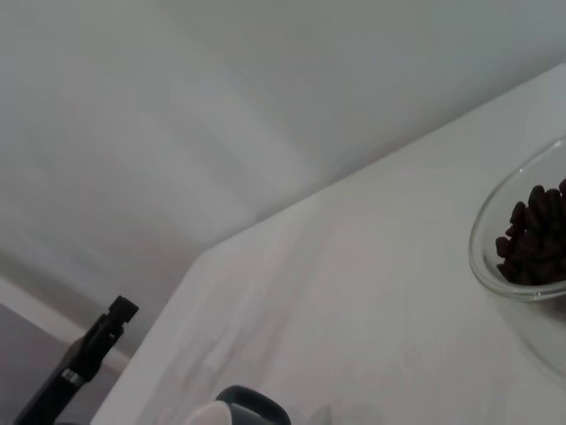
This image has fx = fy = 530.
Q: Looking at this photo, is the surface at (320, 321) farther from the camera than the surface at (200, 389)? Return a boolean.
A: false
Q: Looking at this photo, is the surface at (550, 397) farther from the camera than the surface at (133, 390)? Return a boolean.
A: false
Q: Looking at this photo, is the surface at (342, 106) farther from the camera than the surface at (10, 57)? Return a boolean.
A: false
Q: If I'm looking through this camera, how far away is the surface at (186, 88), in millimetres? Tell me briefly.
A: Maybe 639mm.
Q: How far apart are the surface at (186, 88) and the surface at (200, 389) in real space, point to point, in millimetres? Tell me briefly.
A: Straight line: 342mm.
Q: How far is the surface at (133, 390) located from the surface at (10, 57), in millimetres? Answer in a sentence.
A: My estimate is 459mm.
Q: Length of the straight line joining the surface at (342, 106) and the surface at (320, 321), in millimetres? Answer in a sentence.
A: I'd say 251mm.
